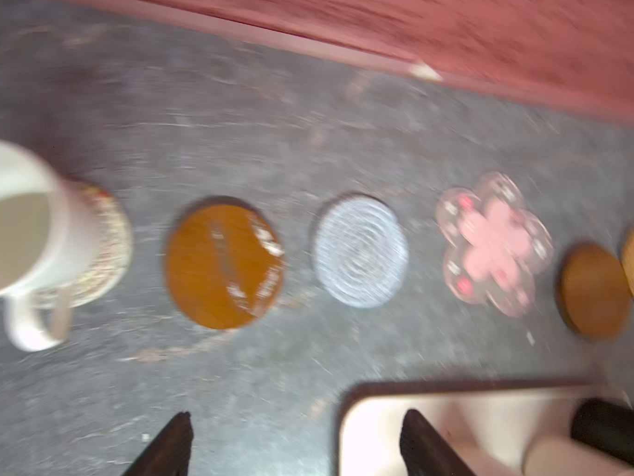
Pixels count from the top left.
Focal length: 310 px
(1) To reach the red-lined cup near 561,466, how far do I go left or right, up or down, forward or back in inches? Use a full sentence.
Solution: Along the gripper's own axes, the red-lined cup near 561,466 is offset from the fingertips by 10.7 inches to the right, 9.5 inches down and 5.1 inches forward.
